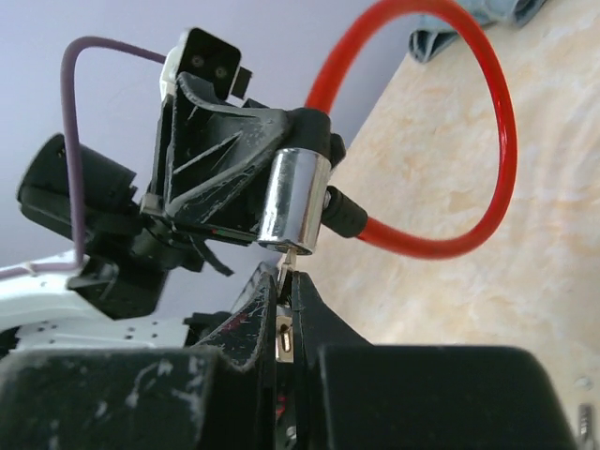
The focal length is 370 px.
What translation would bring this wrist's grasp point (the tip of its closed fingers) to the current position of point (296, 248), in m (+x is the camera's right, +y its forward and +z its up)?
(0.002, -0.006, 0.012)

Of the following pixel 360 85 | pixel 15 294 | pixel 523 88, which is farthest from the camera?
pixel 360 85

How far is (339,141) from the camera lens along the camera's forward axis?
0.161m

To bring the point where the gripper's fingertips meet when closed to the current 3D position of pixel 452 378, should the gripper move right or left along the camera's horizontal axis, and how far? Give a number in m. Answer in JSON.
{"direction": "right", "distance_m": 0.017}

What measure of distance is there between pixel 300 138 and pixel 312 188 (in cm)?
2.2

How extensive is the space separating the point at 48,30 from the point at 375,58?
1.791ft

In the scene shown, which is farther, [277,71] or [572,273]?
[277,71]

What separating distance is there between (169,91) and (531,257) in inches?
11.79

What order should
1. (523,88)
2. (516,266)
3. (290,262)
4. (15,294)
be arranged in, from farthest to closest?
1. (523,88)
2. (15,294)
3. (516,266)
4. (290,262)

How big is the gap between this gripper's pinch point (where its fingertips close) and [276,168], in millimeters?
45

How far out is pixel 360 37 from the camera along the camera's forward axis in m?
0.164

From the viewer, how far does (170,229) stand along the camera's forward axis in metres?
0.247

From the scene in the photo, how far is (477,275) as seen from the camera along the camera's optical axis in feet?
1.074

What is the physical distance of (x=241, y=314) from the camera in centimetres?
9.7

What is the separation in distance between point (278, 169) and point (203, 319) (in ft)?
1.136

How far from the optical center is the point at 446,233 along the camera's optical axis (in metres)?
0.382

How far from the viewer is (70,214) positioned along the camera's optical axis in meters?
0.259

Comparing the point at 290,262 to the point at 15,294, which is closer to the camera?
the point at 290,262

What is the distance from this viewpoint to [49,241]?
65.2cm

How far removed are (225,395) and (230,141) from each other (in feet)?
0.514

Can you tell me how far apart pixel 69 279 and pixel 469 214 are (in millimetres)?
381

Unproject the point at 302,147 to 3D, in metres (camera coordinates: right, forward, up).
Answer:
(0.001, 0.146, 0.032)

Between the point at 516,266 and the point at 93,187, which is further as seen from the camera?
the point at 516,266

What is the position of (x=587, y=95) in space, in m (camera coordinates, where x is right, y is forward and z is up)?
(0.250, 0.315, 0.115)

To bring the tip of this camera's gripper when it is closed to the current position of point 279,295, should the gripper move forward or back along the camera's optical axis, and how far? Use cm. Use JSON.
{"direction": "back", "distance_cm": 3.4}

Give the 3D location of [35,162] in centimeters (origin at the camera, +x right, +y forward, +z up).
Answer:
(-17.6, 24.1, 4.3)

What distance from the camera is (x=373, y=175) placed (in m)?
0.558
